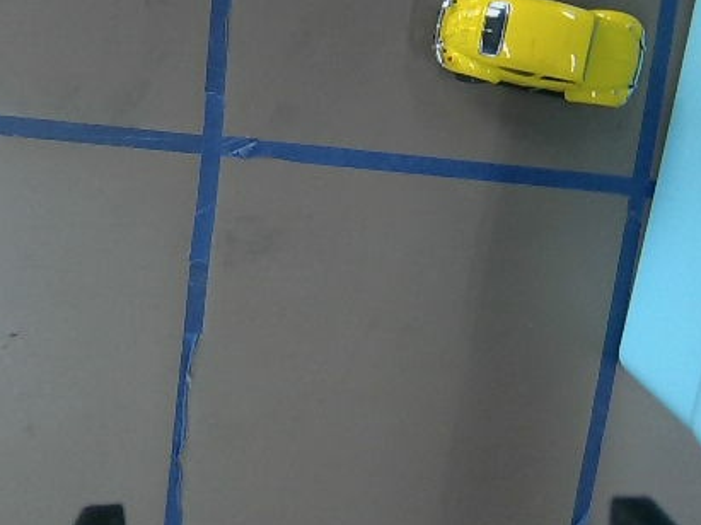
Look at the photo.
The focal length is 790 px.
Q: The surface at <295, 462> is how far from the camera in cm? A rough figure will do.
A: 46 cm
Q: How far does the camera sit from the surface at <253, 312> in cm? A rough figure will do.
A: 43 cm
Q: Kindly provide the distance between the surface at <587, 428> and the surface at <295, 462>. Use cm. A rough figure will do.
A: 17 cm
Q: In the actual world, the surface at <555, 288> is how far from the surface at <139, 304> in cm? A rough figure will do.
A: 23 cm
Q: Can you tell how far the surface at <567, 288> is from the camera in cm? A rough figure will do.
A: 46 cm
Q: Estimate, in the real 3D scene, the distance from the surface at <352, 239> to the surface at <253, 312>. Use cm. A rough figure will do.
A: 7 cm
Q: I need to know: is the surface at <139, 304> over 24 cm from the camera? True or false?
A: True
Q: Checking: how far is the surface at <587, 428> from my camera right now in cm? A rough figure will do.
A: 48 cm
